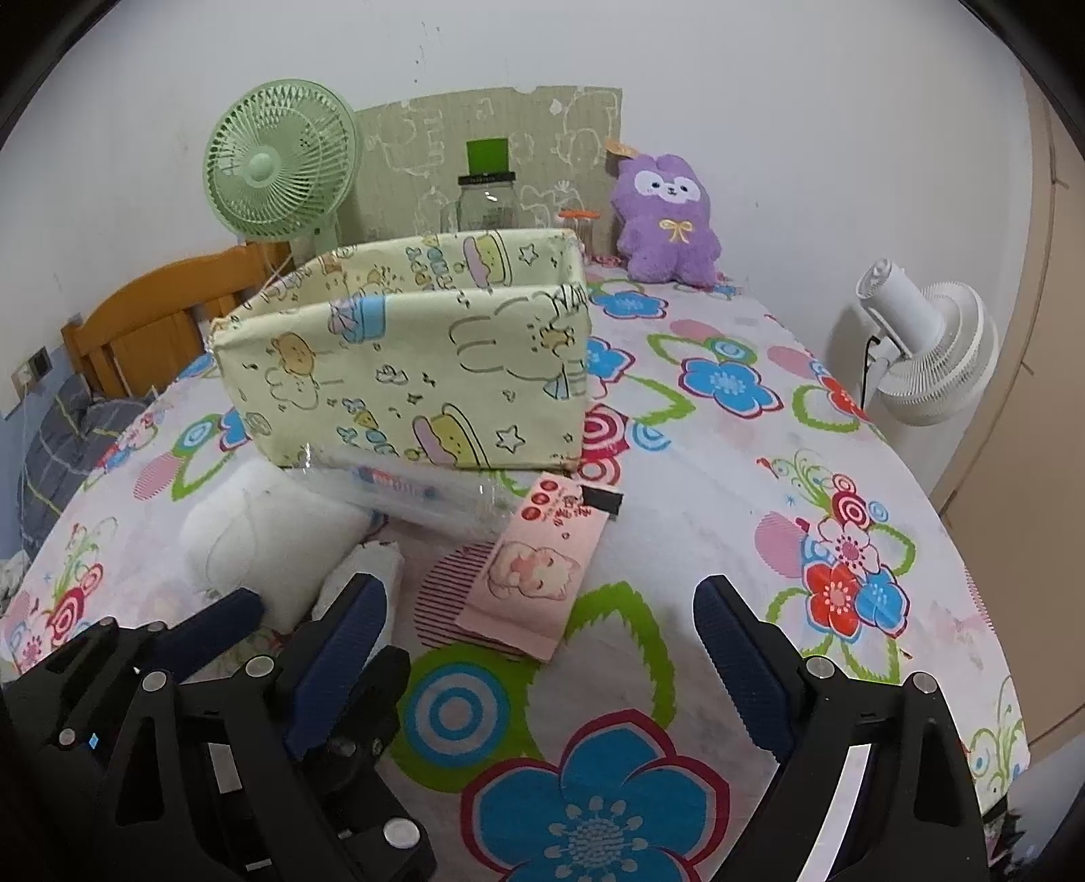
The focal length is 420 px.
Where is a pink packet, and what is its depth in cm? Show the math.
Location: (543, 564)
Edge pixels: (493, 546), (582, 581)
Apparent span = √((582 - 493)² + (581 - 546)²) = 96 px
Actual span ≈ 3.9 cm
Depth = focal length × actual span / apparent span = 420 × 3.9 / 96 = 17.1 cm
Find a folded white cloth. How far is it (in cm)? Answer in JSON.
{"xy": [272, 537], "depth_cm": 15.4}
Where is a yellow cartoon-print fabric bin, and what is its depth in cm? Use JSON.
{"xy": [407, 380], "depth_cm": 18.1}
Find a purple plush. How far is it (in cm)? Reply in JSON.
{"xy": [665, 218], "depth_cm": 43.8}
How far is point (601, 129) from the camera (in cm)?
45.8
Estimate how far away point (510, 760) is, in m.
0.113
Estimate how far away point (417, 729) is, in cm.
12.0
